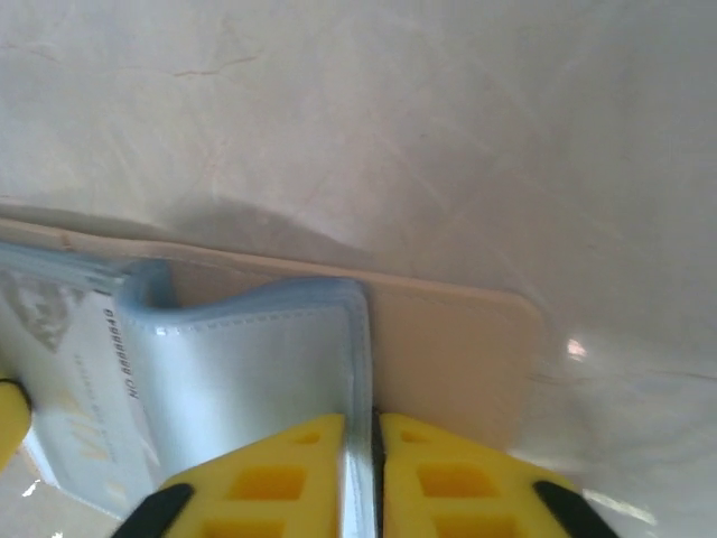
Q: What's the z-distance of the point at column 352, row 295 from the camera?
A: Approximately 85 mm.
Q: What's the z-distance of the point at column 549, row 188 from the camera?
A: Approximately 66 mm.
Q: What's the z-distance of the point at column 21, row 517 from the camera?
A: Approximately 199 mm.
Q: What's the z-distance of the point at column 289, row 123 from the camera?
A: Approximately 75 mm.
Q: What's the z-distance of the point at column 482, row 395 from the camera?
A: Approximately 87 mm.
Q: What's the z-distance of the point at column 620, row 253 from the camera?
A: Approximately 67 mm.
